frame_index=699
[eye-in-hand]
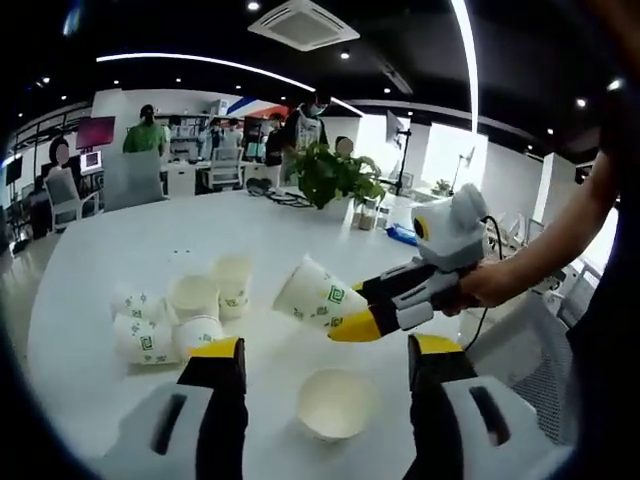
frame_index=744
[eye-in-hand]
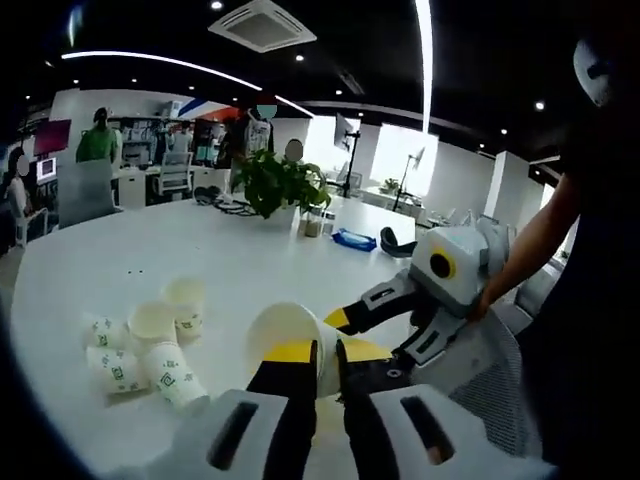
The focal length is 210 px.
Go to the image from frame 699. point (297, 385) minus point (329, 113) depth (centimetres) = -584
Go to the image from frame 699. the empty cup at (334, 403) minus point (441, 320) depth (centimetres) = -22
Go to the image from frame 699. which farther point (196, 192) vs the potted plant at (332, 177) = point (196, 192)
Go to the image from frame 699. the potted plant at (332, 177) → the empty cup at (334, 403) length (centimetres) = 68
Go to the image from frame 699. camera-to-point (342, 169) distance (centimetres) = 74
